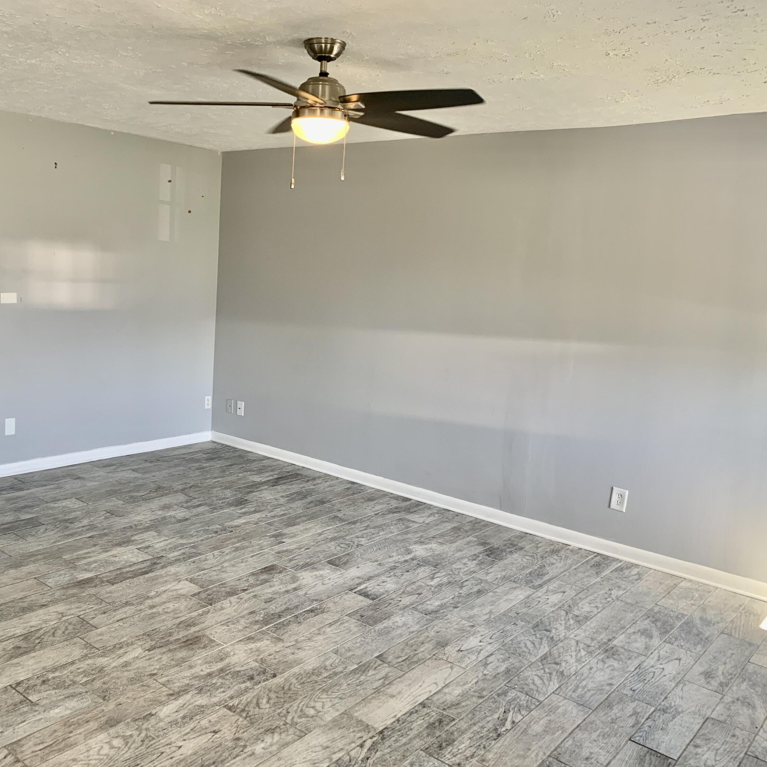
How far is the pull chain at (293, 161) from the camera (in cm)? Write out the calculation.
Edges: (293, 132), (292, 188)
Real span ~ 22.5 cm
Span in the image = sqrt((293 - 292)**2 + (188 - 132)**2) = 56 px
Focal length ~ 780 px
Depth = focal length * real span / span in the image = 780 * 22.5 / 56 = 313.4 cm
